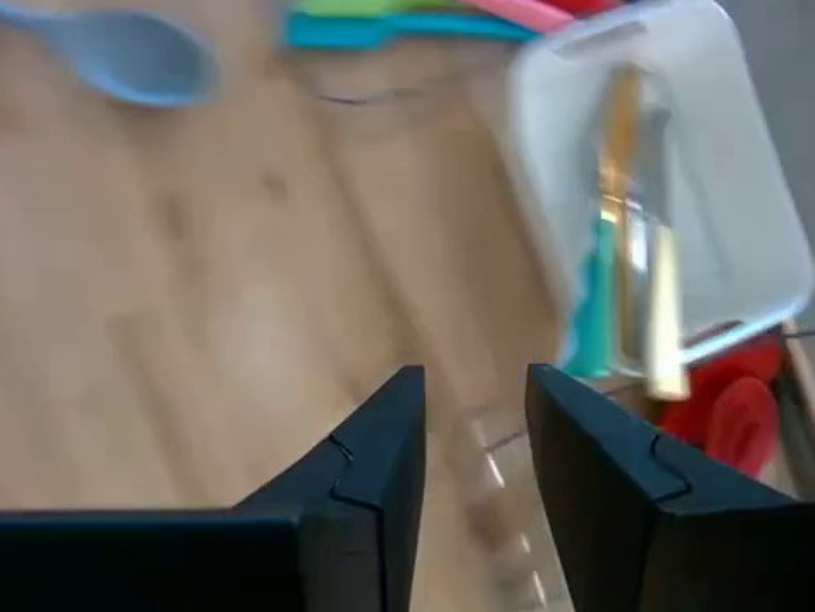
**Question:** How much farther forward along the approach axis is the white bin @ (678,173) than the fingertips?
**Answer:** 306 mm.

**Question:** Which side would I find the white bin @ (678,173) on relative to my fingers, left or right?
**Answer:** Right.

